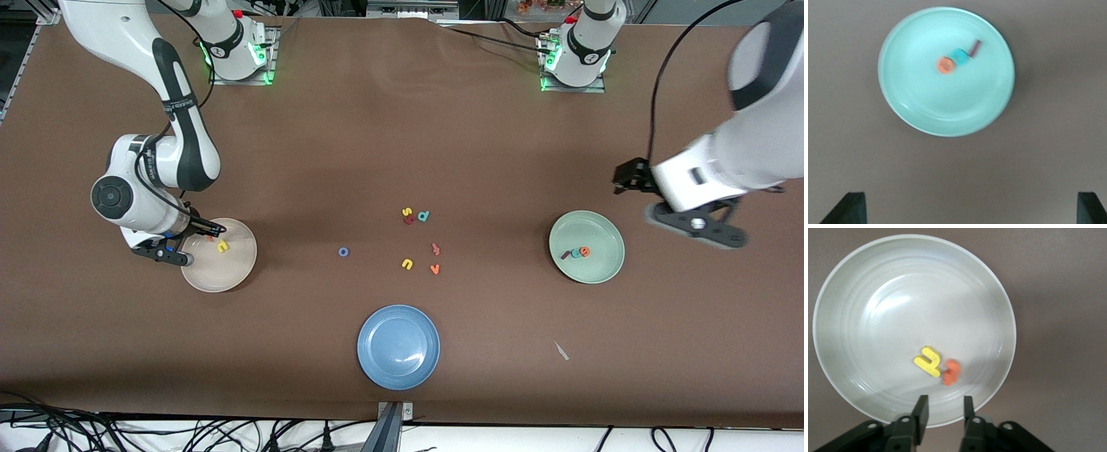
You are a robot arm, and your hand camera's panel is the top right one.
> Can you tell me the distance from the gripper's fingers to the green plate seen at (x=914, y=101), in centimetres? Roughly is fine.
40cm.
